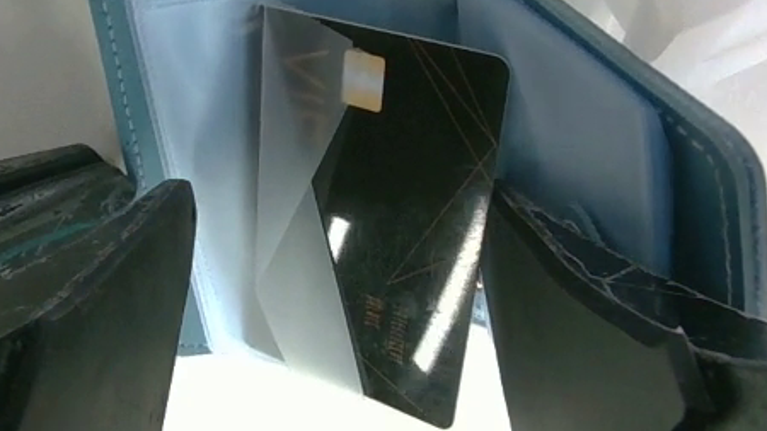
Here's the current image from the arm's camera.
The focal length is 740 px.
sideways alignment to the card holder located at (628, 159) (millimetres; count left as positive) = -45
